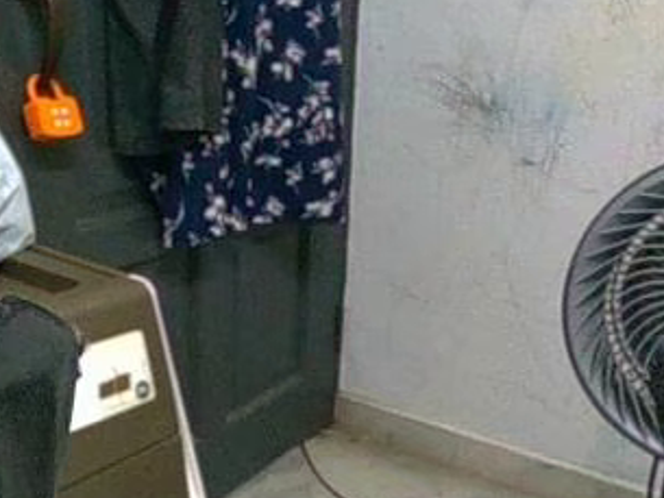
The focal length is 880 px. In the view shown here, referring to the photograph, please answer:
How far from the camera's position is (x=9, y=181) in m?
0.662

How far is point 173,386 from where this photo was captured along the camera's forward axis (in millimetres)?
623

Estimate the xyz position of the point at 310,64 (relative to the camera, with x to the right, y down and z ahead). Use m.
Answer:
(-0.035, -0.291, 1.430)

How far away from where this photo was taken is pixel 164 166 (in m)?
1.266

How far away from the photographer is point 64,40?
1105 millimetres

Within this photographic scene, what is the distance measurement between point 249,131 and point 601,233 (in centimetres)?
75.5

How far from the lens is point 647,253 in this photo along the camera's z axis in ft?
2.382

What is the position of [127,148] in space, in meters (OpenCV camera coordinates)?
(-0.279, -0.135, 1.210)

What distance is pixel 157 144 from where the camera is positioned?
4.017ft

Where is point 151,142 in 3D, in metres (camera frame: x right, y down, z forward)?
(-0.247, -0.144, 1.218)

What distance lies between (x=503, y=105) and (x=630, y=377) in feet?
2.893

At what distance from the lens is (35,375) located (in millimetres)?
80

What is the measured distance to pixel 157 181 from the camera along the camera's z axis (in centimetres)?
127.2

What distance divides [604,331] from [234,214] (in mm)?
730

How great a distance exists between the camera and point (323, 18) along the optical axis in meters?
1.424
